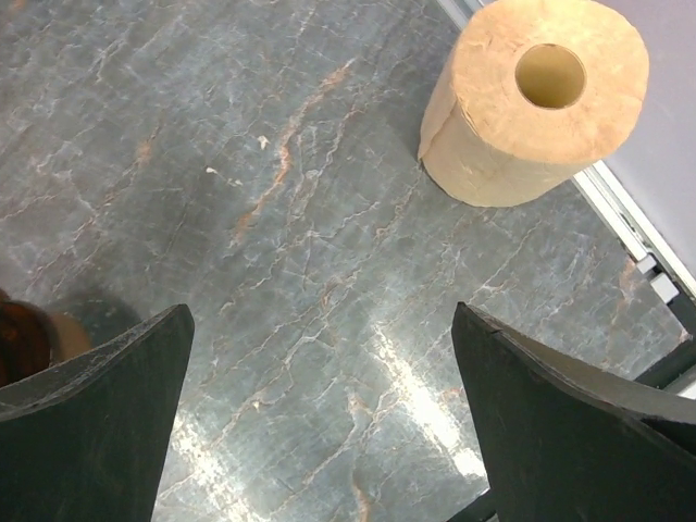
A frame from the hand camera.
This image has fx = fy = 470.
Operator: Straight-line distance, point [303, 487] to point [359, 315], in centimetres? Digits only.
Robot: 13.5
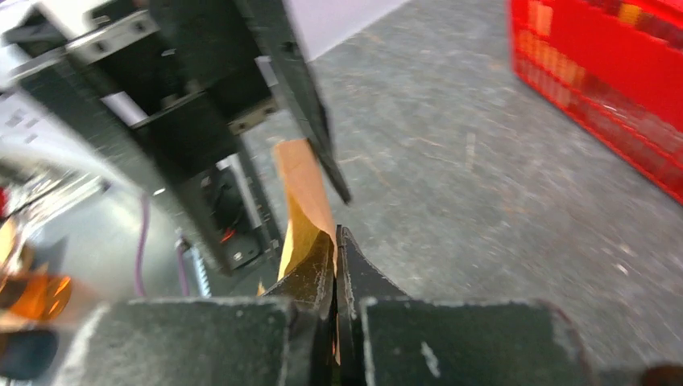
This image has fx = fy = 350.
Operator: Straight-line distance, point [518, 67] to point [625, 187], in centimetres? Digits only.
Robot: 22.3
